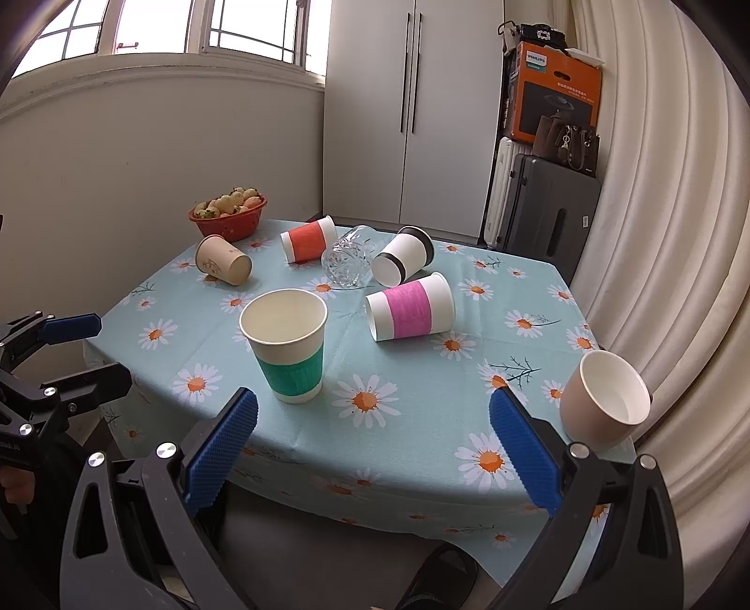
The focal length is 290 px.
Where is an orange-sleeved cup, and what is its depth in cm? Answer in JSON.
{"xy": [310, 239], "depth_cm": 46.9}
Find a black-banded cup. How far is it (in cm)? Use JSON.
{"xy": [403, 255], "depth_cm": 42.2}
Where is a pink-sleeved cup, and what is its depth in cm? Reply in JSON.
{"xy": [409, 312], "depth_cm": 31.4}
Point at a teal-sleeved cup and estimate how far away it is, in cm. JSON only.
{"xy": [288, 344], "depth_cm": 20.9}
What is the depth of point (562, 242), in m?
1.044
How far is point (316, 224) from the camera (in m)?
0.477
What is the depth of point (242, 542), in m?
0.425
